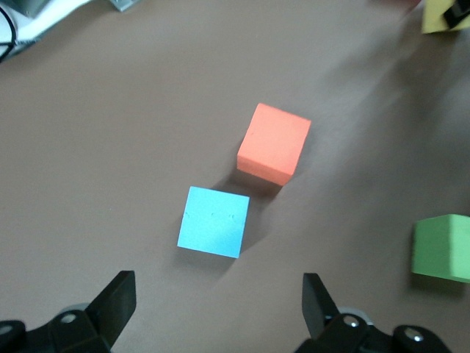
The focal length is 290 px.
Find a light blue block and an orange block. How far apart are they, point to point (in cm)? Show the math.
Light blue block: pixel (214, 217), depth ≈ 27.6 cm
Orange block: pixel (269, 151), depth ≈ 29.1 cm
Difference in the image plane ≈ 8.5 cm
Depth difference = 29.1 - 27.6 = 1.5 cm
Total distance = √(difference in the image plane² + depth difference²) = √(8.5² + 1.5²) = 8.6 cm
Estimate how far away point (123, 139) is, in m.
0.36
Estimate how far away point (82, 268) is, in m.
0.32
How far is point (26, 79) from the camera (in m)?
0.38
